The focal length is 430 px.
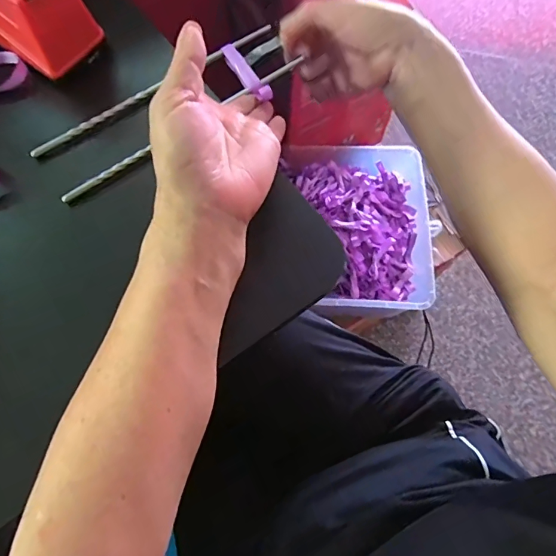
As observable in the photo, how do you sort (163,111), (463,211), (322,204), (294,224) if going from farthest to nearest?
(322,204)
(463,211)
(294,224)
(163,111)

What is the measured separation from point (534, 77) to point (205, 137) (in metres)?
1.517

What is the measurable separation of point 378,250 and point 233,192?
0.482m

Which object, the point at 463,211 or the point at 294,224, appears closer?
the point at 294,224

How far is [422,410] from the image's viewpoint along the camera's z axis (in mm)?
449

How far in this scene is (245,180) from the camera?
0.833 ft

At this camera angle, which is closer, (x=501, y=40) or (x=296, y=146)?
(x=296, y=146)

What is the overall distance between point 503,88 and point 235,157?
4.671ft

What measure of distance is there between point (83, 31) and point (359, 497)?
0.451m

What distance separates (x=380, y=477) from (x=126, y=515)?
255 millimetres

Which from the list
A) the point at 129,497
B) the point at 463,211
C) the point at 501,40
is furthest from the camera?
the point at 501,40

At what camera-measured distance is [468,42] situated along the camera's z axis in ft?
4.809

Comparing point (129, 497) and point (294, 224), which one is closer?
point (129, 497)

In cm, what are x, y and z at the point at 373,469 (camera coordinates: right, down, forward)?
(9.1, 18.2, 40.5)

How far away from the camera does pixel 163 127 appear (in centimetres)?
23.7

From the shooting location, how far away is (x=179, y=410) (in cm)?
22.7

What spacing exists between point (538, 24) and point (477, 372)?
47.76 inches

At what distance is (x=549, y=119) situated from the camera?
50.50 inches

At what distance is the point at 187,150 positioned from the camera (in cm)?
23.3

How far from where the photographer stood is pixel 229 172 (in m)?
0.251

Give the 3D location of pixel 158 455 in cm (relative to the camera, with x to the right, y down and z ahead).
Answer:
(-6.1, 9.0, 21.5)

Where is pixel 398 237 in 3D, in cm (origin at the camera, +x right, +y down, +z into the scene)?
(20.6, -7.0, 72.6)

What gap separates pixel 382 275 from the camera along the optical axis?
2.283 feet
